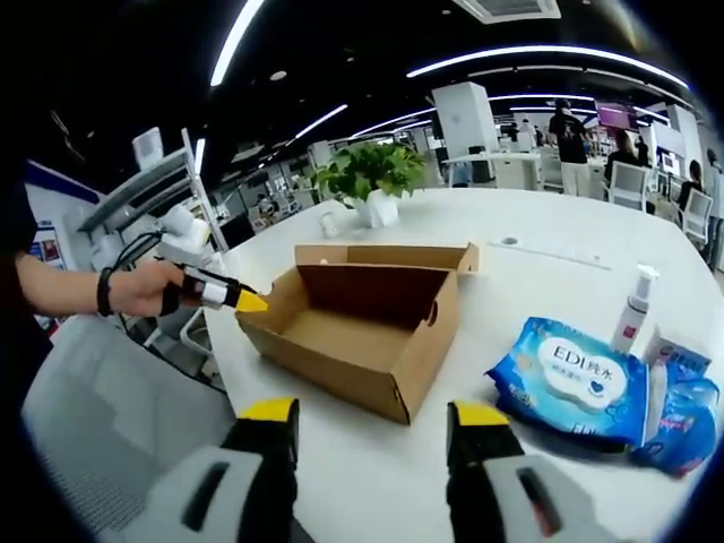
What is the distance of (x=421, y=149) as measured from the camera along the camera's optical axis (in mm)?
5322

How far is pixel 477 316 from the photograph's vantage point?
31.5 centimetres

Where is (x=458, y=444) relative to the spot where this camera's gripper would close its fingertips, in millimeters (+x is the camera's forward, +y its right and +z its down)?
(-58, 20, 0)

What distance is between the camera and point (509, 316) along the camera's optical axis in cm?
29.5

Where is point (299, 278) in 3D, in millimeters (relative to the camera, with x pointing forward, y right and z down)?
(428, -135, -22)

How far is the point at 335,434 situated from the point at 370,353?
0.394 feet

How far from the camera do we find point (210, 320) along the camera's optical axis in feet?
1.818

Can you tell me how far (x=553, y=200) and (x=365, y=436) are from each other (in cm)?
94.3

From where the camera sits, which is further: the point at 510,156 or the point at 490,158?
the point at 490,158

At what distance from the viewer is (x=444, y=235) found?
0.587 meters

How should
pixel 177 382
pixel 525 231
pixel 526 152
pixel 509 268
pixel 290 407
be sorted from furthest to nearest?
pixel 526 152
pixel 525 231
pixel 509 268
pixel 177 382
pixel 290 407

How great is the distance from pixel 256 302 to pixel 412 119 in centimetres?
662.8

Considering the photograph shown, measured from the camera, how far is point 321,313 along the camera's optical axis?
0.423m

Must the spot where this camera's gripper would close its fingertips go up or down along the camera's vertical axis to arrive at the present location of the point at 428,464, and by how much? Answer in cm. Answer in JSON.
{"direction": "down", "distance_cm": 10.2}

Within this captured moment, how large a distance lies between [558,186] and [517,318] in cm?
299.7

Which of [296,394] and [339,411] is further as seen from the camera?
[296,394]

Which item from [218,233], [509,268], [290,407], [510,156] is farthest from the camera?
[510,156]

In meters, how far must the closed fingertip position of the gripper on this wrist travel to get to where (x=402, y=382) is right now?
0.054

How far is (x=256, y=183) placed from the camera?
539.2 centimetres

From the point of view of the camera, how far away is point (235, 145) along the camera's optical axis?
13.104ft

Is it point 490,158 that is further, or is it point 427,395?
point 490,158

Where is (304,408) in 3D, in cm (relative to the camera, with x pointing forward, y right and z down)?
(26.0, -8.3, 14.5)

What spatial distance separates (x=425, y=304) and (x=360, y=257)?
256mm

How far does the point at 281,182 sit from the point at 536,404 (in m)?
6.766

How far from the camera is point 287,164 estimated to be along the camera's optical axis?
217.81 inches

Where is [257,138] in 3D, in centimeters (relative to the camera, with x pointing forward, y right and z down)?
(427.8, -269.5, -357.4)

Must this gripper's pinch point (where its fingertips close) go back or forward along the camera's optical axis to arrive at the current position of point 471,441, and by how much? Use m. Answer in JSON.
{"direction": "back", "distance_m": 0.060}
